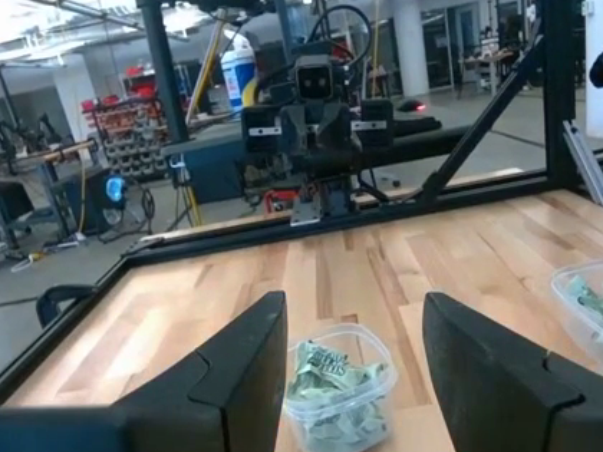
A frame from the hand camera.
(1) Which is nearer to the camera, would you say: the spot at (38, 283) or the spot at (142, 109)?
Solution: the spot at (38, 283)
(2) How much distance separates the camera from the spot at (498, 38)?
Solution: 4.38 m
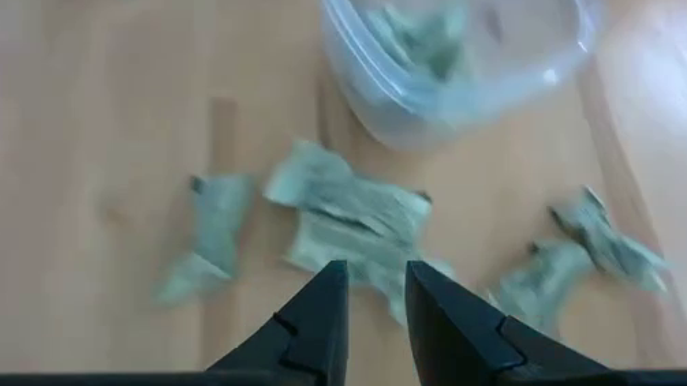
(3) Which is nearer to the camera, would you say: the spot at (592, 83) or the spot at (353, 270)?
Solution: the spot at (353, 270)
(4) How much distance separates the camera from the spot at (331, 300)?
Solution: 0.08 m
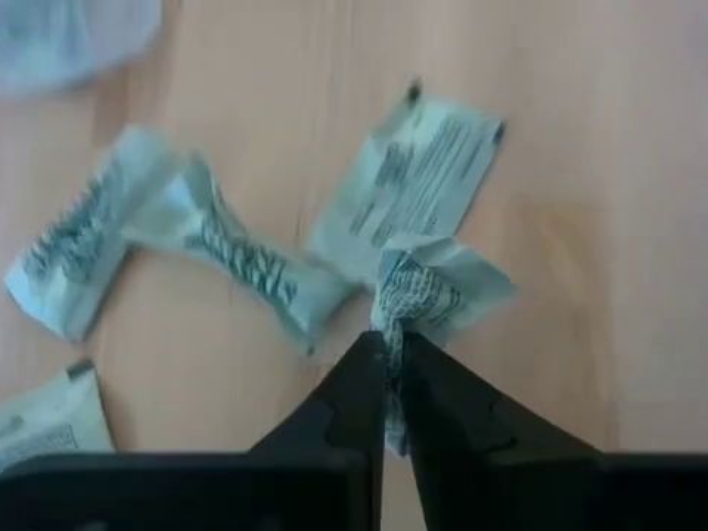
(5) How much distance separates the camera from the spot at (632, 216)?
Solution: 0.13 m
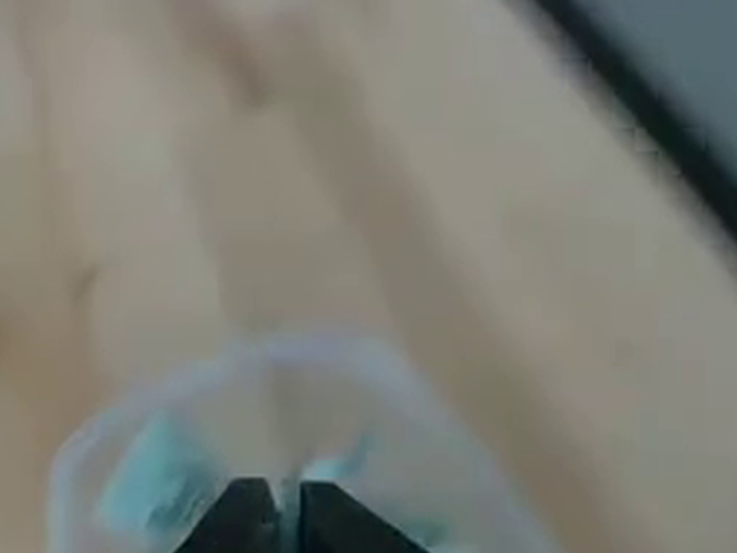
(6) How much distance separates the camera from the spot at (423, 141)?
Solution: 0.33 m
